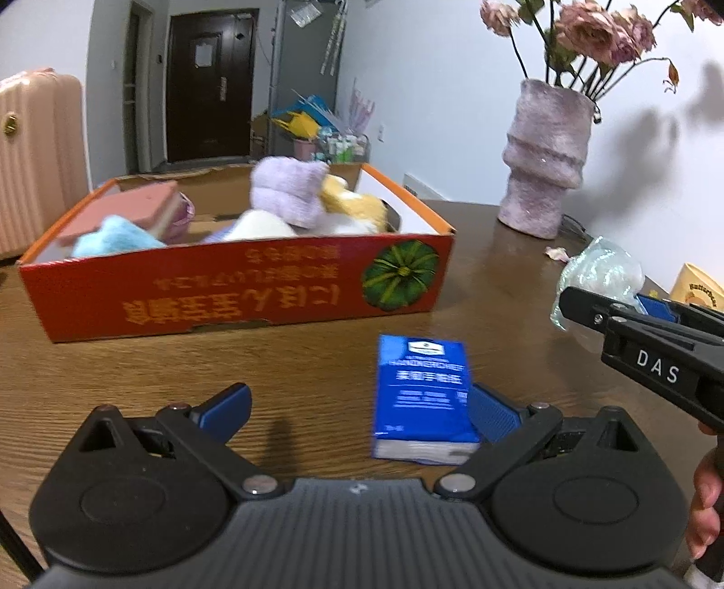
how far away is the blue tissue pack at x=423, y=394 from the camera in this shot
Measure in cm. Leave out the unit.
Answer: 16.8
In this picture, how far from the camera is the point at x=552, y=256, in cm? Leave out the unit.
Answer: 41.2
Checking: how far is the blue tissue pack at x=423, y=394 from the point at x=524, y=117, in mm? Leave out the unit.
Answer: 454
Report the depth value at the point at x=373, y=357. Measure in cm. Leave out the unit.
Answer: 22.7
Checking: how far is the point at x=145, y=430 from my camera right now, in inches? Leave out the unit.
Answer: 3.2
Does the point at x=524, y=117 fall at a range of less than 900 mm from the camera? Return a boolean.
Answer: true
